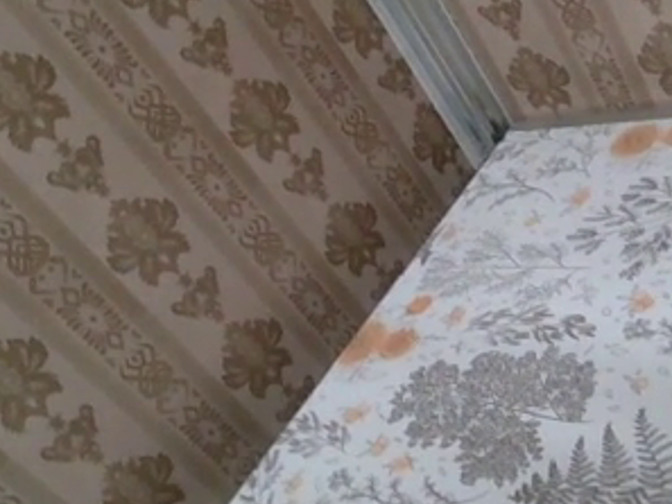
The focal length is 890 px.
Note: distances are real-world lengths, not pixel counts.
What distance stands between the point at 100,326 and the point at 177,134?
157 millimetres

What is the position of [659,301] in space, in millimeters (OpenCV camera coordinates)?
(201, 31, 535)

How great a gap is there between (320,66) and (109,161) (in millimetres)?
209

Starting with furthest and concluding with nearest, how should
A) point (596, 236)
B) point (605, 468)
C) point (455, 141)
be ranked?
point (455, 141), point (596, 236), point (605, 468)

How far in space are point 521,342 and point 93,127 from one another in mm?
341

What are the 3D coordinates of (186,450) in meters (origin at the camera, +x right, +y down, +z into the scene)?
(-0.117, 0.158, 0.705)

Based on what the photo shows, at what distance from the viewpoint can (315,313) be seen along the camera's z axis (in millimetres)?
777

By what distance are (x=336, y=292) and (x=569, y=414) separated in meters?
0.314

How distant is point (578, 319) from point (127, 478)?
14.06 inches

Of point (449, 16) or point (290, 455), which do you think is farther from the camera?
point (449, 16)

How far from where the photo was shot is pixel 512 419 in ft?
1.759

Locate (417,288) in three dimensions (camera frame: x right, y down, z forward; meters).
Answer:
(0.066, 0.029, 0.708)

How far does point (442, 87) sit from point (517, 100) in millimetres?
73

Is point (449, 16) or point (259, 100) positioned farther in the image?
point (449, 16)

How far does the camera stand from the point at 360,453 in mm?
596

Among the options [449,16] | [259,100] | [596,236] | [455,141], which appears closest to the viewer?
[596,236]

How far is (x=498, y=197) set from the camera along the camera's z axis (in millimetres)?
736

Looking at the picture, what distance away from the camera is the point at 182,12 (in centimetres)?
69.2

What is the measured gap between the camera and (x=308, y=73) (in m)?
0.765

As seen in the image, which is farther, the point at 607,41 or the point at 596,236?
the point at 607,41

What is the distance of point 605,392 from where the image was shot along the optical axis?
508 mm

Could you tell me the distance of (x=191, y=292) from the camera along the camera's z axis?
2.310ft

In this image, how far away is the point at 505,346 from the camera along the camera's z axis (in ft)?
1.936
